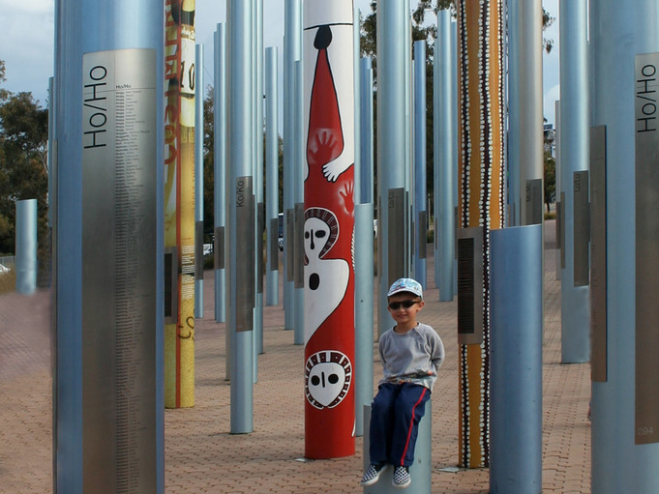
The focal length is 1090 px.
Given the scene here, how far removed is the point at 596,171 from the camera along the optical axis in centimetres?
363

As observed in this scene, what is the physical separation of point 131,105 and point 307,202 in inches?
201

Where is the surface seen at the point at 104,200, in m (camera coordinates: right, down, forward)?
(-0.66, -0.14, 3.25)

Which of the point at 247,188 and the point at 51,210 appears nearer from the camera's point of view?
the point at 51,210

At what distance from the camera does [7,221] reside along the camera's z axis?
37.8 metres

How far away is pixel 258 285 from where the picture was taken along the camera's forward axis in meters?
14.5

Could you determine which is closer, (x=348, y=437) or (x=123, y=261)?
(x=123, y=261)

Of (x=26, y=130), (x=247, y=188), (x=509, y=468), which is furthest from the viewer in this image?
(x=26, y=130)

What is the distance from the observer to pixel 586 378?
11529 mm

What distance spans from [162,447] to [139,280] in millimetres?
547

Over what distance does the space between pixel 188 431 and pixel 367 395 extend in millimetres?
1794

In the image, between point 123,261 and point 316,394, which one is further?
point 316,394

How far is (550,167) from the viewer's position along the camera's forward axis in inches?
2186

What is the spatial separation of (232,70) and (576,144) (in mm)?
4924

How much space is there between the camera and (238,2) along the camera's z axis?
33.5ft

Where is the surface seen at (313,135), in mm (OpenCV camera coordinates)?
(-123, -842, 8255)

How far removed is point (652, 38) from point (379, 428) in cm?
313

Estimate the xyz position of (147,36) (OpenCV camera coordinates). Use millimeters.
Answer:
(-547, -636, 3322)

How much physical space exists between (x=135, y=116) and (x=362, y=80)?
667 inches

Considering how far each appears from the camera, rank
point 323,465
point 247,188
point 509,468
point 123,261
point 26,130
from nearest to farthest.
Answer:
point 123,261 < point 509,468 < point 323,465 < point 247,188 < point 26,130

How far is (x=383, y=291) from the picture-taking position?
39.9 ft

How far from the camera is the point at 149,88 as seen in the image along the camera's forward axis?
130 inches

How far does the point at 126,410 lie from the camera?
3279mm
